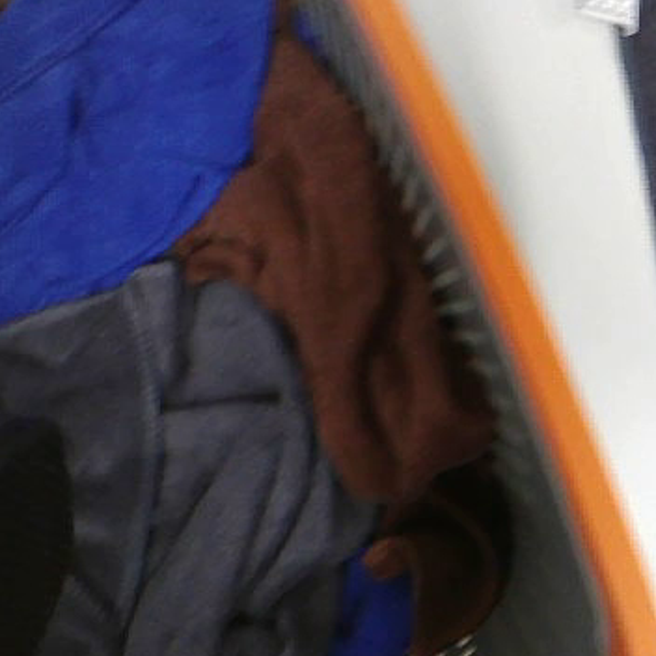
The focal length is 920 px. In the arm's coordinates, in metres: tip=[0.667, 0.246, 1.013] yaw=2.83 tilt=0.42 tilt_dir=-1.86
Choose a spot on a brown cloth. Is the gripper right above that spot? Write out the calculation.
Brown cloth: at (349, 317)
Where the gripper would land: (391, 363)
Offset right in the image ≈ -0.014 m
Offset up in the image ≈ 0.015 m
Image right, in the arm's axes = (cos(yaw), sin(yaw)) = (cos(2.83), sin(2.83)) = (-0.952, 0.307)
Image up, in the arm's axes = (-sin(yaw), cos(yaw)) = (-0.307, -0.952)
Move = offset right · image right + offset up · image up = -0.014 · (-0.952, 0.307) + 0.015 · (-0.307, -0.952) = (0.009, -0.019) m
New position = tip + move = (0.667, 0.246) + (0.009, -0.019) = (0.676, 0.227) m
Length of the move = √(0.009² + (-0.019)²) = 0.021 m
Lined up (within 0.02 m)? 0.021 ≥ 0.02, so no
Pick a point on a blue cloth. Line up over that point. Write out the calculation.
Blue cloth: at (51, 150)
Where the gripper would land: (391, 363)
Offset right in the image ≈ -0.133 m
Offset up in the image ≈ 0.078 m
Image right, in the arm's axes = (cos(yaw), sin(yaw)) = (cos(2.83), sin(2.83)) = (-0.952, 0.307)
Image up, in the arm's axes = (-sin(yaw), cos(yaw)) = (-0.307, -0.952)
Move = offset right · image right + offset up · image up = -0.133 · (-0.952, 0.307) + 0.078 · (-0.307, -0.952) = (0.103, -0.115) m
New position = tip + move = (0.667, 0.246) + (0.103, -0.115) = (0.770, 0.131) m
Length of the move = √(0.103² + (-0.115)²) = 0.154 m
Lined up before moving (within 0.02 m)? 0.154 ≥ 0.02, so no
